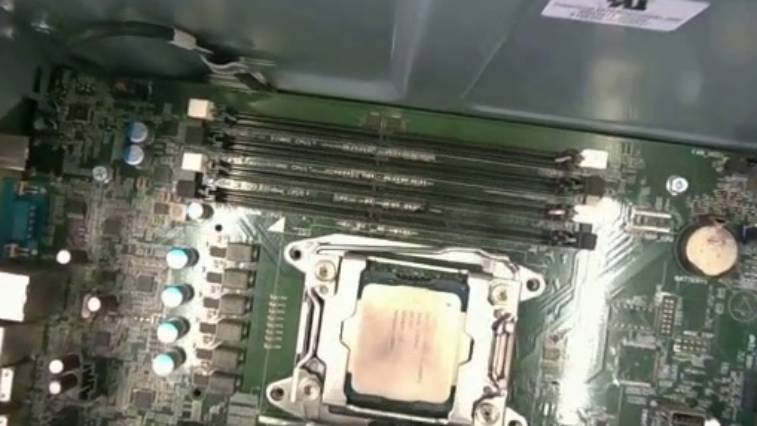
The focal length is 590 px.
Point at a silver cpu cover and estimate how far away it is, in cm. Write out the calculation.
Location: (405, 326)
Opposite edges: (300, 327), (510, 351)
Apparent size = √((510 − 300)² + (351 − 327)²) = 211 px
Physical size ≈ 8.1 cm
Distance = focal length × physical size ÷ apparent size = 590 × 8.1 ÷ 211 = 22.6 cm
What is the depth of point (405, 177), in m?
0.233
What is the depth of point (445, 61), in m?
0.176
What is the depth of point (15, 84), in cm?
18.6
